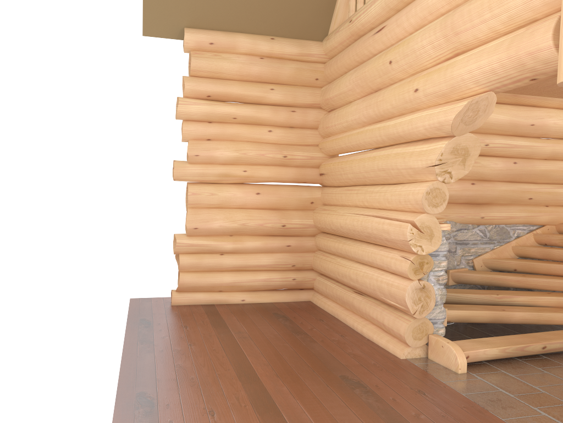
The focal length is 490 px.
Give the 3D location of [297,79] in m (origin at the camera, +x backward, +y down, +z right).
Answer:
(-8.09, -2.18, 0.26)

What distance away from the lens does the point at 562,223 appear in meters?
7.45

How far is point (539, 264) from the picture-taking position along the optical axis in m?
6.78

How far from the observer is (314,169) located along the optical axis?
8.34 m

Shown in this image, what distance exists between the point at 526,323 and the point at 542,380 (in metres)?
1.23

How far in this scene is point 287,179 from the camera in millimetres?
8232

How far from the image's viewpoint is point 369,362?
5.29 meters

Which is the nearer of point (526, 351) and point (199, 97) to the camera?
point (526, 351)

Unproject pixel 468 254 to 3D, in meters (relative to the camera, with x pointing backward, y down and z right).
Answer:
(-7.12, 0.63, 2.73)

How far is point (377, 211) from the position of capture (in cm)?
622

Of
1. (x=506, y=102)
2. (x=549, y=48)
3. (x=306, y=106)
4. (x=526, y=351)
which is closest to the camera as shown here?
(x=549, y=48)

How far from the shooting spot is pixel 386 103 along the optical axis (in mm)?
5913

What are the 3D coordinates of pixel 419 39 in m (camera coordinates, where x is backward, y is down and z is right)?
(-5.20, -1.83, 1.47)

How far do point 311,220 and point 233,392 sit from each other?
4.20 meters

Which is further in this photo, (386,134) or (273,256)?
(273,256)

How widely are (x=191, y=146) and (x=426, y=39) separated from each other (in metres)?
4.01

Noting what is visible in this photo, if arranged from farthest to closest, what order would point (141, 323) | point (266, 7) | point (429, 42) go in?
point (266, 7), point (141, 323), point (429, 42)

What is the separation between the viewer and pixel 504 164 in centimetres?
710

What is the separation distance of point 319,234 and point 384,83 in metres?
2.99

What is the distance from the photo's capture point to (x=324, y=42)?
26.7 ft

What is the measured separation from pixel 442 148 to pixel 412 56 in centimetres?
117

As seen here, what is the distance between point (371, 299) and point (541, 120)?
12.1 feet

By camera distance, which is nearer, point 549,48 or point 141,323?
point 549,48
